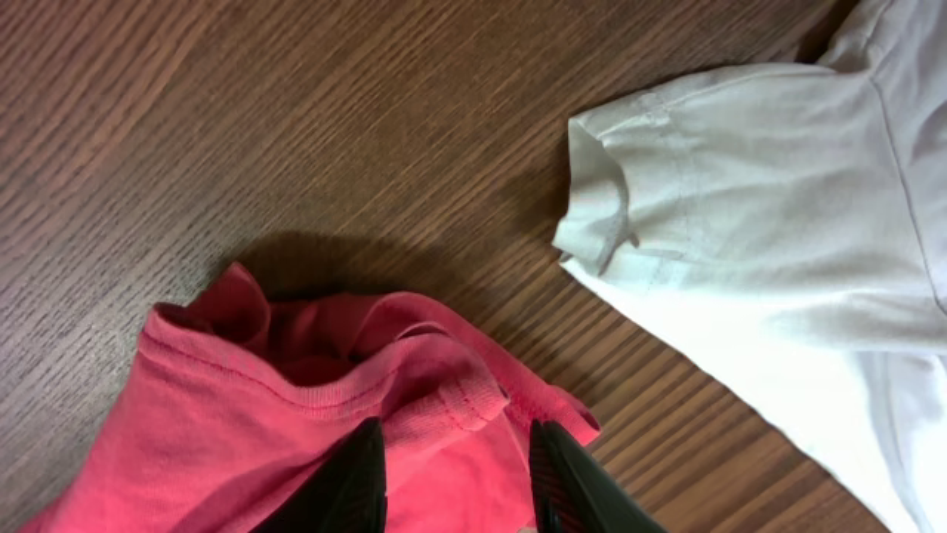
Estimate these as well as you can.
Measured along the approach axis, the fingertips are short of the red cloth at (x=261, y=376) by 0.033 metres.
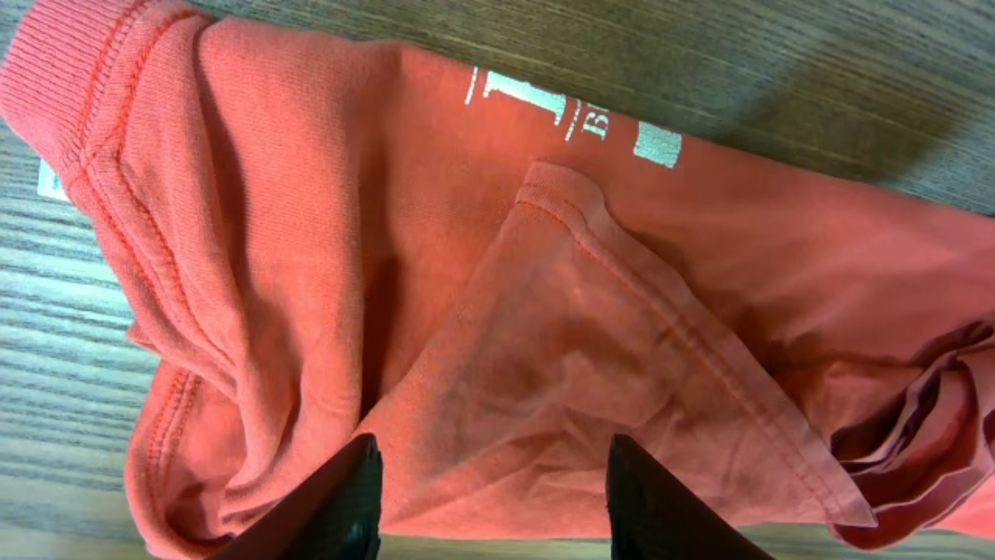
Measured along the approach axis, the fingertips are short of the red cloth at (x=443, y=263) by 0.067 metres.
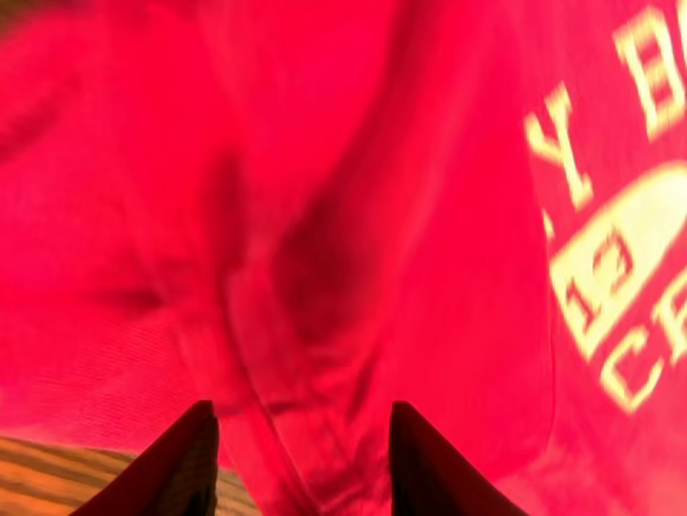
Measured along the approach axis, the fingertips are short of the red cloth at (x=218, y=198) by 0.039 metres.
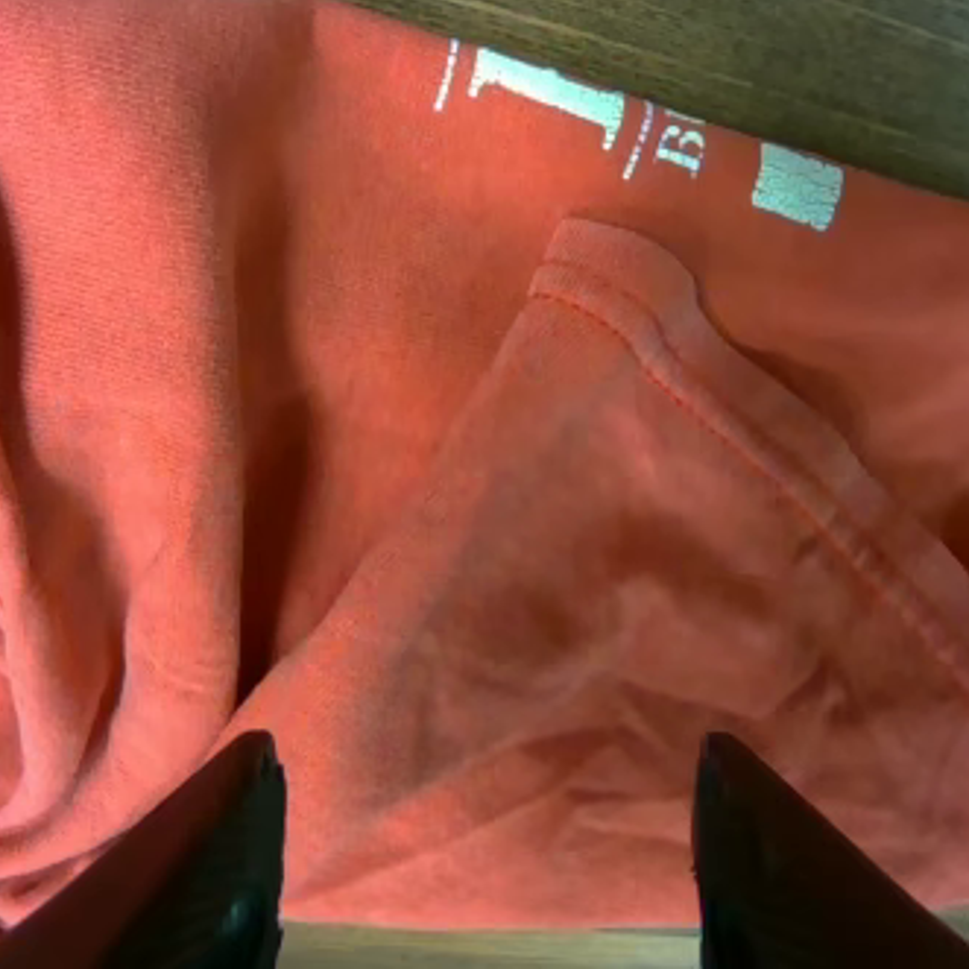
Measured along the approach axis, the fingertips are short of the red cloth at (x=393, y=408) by 0.068 metres.
